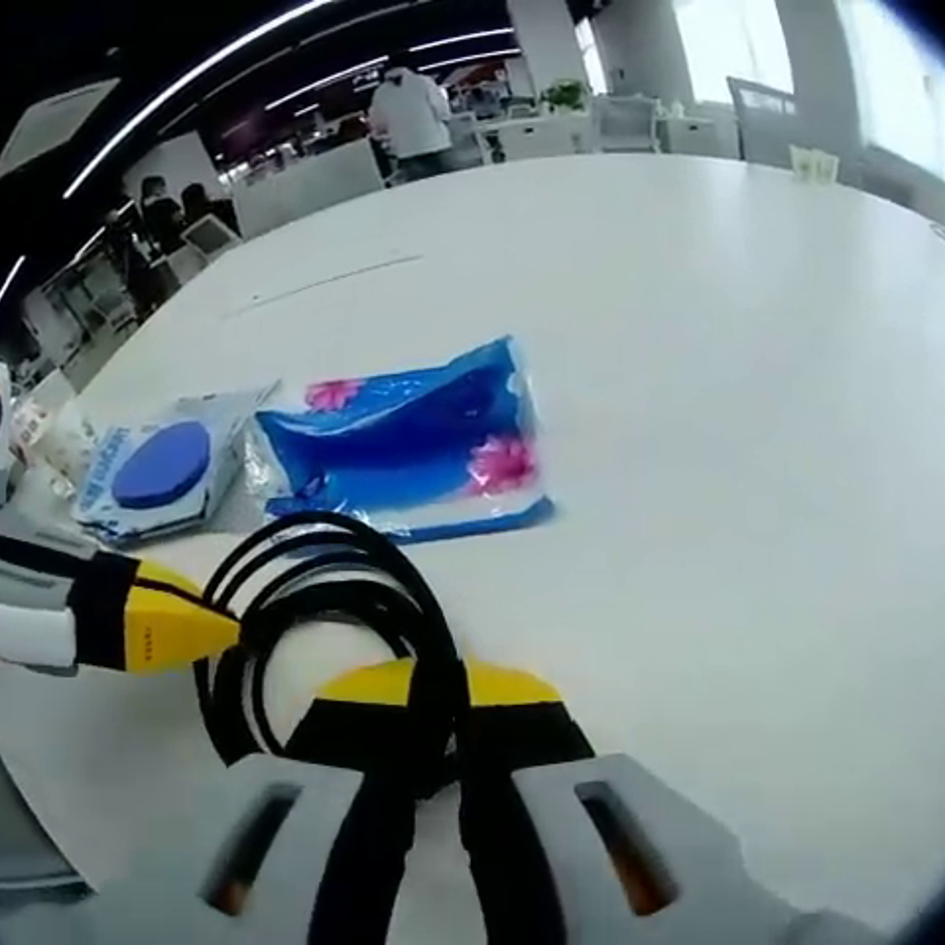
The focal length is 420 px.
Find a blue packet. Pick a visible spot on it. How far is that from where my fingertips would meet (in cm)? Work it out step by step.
Where the fingertips would meet: pixel (468, 648), depth ≈ 12.8 cm
Blue packet: pixel (426, 453), depth ≈ 18.9 cm
Ahead = object depth - fingertip depth = 18.9 - 12.8 = 6.1 cm
Right of the fingertips ≈ -1.5 cm
Down from the fingertips ≈ -6.7 cm
Distance = √(ahead² + right² + down²) = √(6.1² + (-1.5)² + (-6.7)²) = 9.2 cm
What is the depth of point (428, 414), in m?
0.179
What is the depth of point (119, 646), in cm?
10.2
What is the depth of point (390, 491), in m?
0.183
